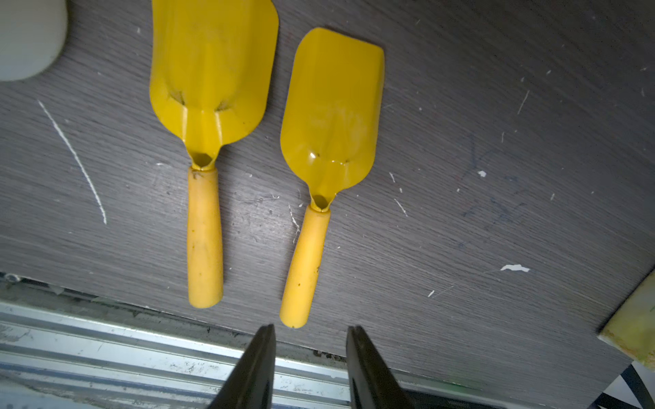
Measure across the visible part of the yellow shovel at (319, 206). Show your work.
Actual size ≈ 19.0 cm
Opposite edges: (304, 324), (342, 35)
Apparent size = sqrt((342 - 304)^2 + (324 - 35)^2) = 291 px
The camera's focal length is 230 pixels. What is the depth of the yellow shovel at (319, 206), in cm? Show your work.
Depth = focal length * actual size / apparent size = 230 * 19.0 / 291 = 15.0 cm
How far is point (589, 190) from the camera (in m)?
0.21
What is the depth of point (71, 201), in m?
0.16
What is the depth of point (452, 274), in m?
0.22
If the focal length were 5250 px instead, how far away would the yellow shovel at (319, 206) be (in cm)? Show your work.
Depth = focal length * actual size / apparent size = 5250 * 19.0 / 291 = 342.8 cm
